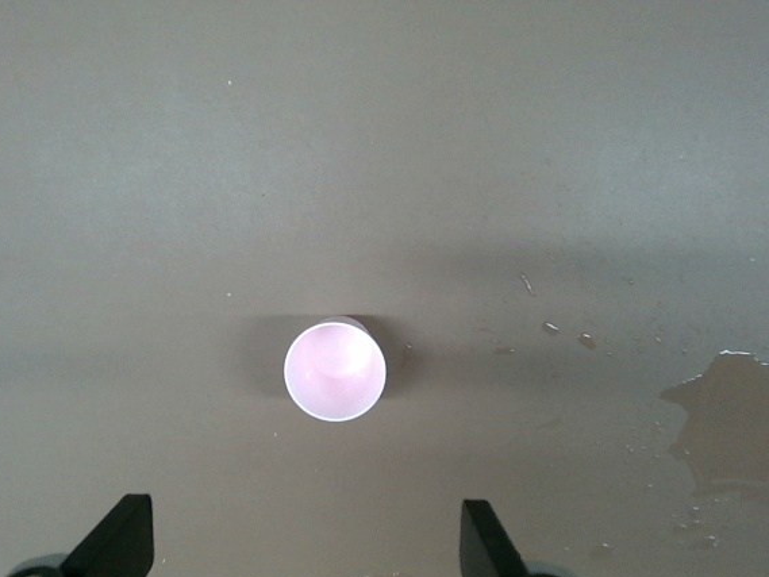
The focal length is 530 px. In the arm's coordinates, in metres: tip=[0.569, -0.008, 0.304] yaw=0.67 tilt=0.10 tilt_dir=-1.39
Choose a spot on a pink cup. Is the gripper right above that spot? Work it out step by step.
Pink cup: pixel (334, 368)
Where the gripper would land: (345, 340)
Error right in the image ≈ -0.010 m
Error up in the image ≈ -0.025 m
Image right, in the arm's axes = (cos(yaw), sin(yaw)) = (cos(0.67), sin(0.67)) = (0.784, 0.621)
Image up, in the arm's axes = (-sin(yaw), cos(yaw)) = (-0.621, 0.784)
Move = error right × image right + error up × image up = -0.010 × (0.784, 0.621) + (-0.025) × (-0.621, 0.784) = (0.008, -0.026) m
New position = tip + move = (0.569, -0.008) + (0.008, -0.026) = (0.577, -0.034) m
Distance to move = √(0.008² + (-0.026)²) = 0.027 m
Lined up (within 0.02 m)? 0.027 ≥ 0.02, so no
